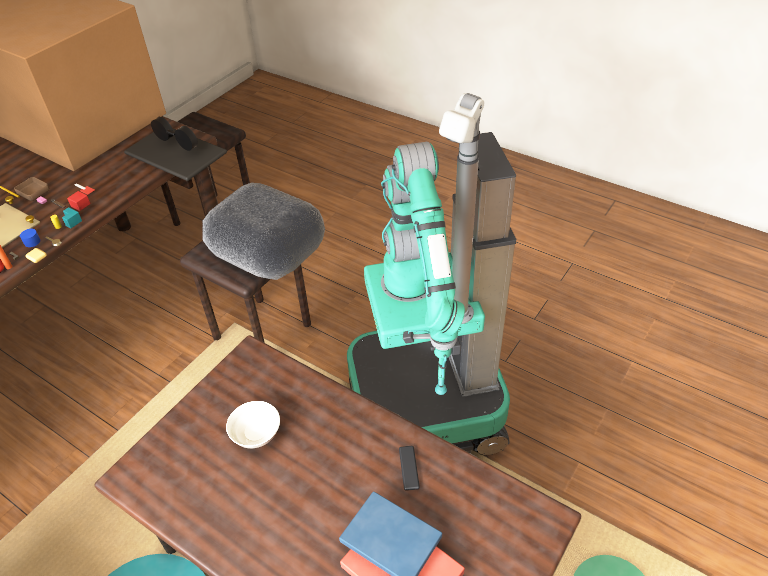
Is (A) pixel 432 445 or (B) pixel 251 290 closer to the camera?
(A) pixel 432 445

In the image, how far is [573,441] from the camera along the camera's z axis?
8.546 ft

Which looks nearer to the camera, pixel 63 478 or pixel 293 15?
pixel 63 478

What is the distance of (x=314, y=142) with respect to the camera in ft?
13.417

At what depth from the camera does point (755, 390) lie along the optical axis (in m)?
2.736

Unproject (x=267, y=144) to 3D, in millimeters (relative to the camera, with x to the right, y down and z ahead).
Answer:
(-693, -854, 4093)

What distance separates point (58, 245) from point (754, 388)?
8.740 feet

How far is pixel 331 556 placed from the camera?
1.815 metres

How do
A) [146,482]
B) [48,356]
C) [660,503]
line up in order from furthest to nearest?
[48,356], [660,503], [146,482]

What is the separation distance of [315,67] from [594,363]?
2.690 m

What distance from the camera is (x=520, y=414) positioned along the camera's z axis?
8.852ft

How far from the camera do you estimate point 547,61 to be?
11.434 feet

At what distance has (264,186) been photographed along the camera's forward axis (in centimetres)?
262.6

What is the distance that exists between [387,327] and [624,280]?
159.6cm

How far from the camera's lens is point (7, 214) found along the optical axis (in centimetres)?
243.1

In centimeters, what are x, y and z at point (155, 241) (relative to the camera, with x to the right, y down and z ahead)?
(-116.6, -23.7, 351.0)

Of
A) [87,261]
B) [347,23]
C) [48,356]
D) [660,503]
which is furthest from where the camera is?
[347,23]

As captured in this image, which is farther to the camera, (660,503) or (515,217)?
(515,217)

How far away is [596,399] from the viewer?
2.734 metres

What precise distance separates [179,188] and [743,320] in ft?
9.537

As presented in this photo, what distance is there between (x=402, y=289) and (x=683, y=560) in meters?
1.306

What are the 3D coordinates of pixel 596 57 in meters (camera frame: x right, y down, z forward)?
(1.027, -1.114, 3.326)

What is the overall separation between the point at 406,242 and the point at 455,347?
0.389m
